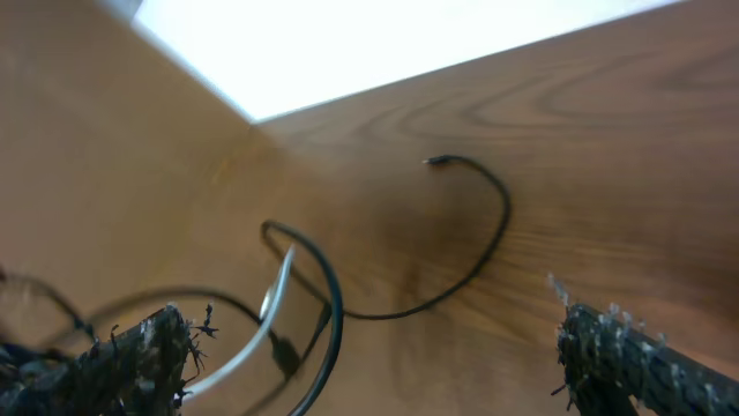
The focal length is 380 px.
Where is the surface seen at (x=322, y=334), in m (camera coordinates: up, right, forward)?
(-0.143, -0.048, 0.416)

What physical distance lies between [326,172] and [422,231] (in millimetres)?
254

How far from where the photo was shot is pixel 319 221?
54.5 cm

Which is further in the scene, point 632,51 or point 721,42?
point 632,51

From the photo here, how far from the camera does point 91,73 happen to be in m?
0.784

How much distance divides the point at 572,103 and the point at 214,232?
68.1 cm

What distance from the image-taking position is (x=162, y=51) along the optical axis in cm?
87.1

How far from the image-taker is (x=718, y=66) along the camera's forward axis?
0.965 ft

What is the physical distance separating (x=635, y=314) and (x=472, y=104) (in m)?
0.300

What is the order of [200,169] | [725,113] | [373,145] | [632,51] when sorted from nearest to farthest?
[725,113] → [632,51] → [373,145] → [200,169]

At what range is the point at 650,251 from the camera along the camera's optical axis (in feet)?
0.841

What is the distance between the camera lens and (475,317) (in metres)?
0.313

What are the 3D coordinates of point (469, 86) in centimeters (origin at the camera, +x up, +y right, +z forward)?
(15.6, 13.5, 48.9)

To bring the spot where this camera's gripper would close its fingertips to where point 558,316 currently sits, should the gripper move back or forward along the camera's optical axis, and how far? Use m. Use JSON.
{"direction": "forward", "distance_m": 0.177}

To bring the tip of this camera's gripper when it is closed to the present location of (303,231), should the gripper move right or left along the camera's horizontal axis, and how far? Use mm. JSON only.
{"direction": "left", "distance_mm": 93}

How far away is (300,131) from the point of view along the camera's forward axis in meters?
0.774

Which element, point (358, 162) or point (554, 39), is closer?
point (554, 39)

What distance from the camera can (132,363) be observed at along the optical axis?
74 millimetres

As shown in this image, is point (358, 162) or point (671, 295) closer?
point (671, 295)

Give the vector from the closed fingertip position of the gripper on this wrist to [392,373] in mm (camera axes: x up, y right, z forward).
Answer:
(-115, 24, 239)

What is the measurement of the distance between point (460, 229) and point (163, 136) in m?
0.788

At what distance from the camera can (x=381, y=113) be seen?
598 millimetres

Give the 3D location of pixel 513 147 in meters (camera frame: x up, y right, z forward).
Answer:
(0.060, 0.152, 0.386)

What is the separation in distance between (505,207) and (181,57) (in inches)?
33.98

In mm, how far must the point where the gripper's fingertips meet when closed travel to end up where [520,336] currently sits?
229

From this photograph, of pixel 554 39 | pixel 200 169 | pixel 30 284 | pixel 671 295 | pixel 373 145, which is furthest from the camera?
pixel 200 169

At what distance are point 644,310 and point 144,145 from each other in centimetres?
94.7
